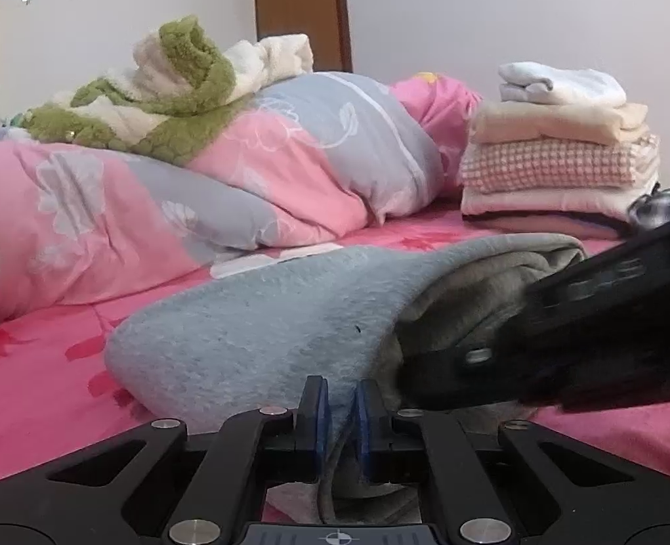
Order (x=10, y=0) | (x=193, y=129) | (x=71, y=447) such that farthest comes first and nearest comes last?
(x=10, y=0) > (x=193, y=129) > (x=71, y=447)

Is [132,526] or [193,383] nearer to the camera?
[132,526]

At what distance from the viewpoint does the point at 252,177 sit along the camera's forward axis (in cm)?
63.6

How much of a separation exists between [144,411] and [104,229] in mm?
316

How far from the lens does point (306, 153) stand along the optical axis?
2.194 feet

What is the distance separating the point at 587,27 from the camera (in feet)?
4.49

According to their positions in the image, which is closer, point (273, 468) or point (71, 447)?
point (273, 468)

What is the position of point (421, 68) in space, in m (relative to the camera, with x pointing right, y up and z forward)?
(0.370, 0.874, 1.969)

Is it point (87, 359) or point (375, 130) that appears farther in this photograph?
point (375, 130)

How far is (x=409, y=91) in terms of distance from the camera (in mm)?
883

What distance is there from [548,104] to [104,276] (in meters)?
0.62

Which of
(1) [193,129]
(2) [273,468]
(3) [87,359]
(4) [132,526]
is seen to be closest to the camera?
(4) [132,526]

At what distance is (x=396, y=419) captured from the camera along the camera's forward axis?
106mm

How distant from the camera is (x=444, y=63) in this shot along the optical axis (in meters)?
1.87

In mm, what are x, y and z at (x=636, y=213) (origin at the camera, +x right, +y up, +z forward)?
(411, 82, 579)

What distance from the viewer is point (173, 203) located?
56.6 centimetres

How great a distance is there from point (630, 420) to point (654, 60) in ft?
5.01

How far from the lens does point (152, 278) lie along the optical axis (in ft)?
1.84

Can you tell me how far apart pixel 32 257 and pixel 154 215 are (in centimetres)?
15.4

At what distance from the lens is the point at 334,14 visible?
2263 millimetres

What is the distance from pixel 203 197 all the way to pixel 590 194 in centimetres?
52.4

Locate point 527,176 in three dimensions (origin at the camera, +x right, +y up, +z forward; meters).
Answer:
(0.285, 0.142, 0.682)
